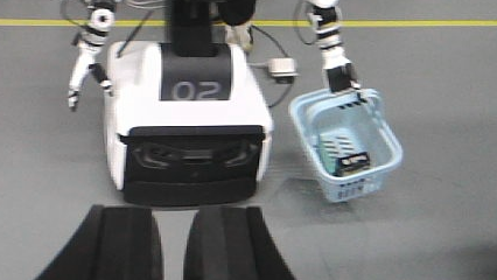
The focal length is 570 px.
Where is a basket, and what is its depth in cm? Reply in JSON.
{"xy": [349, 142], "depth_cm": 161.6}
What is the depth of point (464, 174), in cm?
192.6
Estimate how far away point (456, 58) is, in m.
2.596
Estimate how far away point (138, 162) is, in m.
1.558
